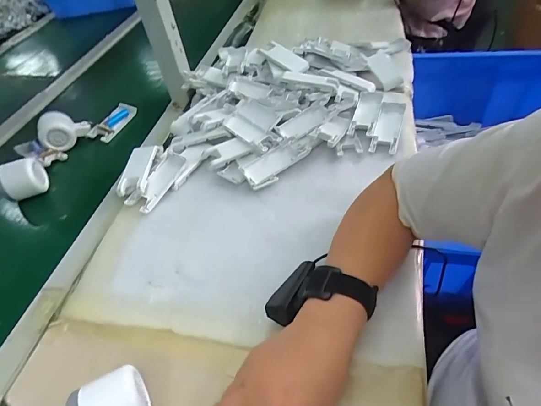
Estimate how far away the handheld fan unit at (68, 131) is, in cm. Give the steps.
Opposite edges: (37, 126), (136, 115)
True size ≈ 18.1 cm
Size in the image = √((136 − 37)² + (126 − 115)²) = 100 px
Focal length ≈ 350 px
Depth = focal length × true size ÷ size in the image = 350 × 18.1 ÷ 100 = 63.4 cm
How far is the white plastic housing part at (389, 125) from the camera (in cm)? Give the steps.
Opposite edges: (401, 103), (390, 154)
True size ≈ 8.2 cm
Size in the image = √((401 − 390)² + (154 − 103)²) = 52 px
Depth = focal length × true size ÷ size in the image = 350 × 8.2 ÷ 52 = 55.2 cm
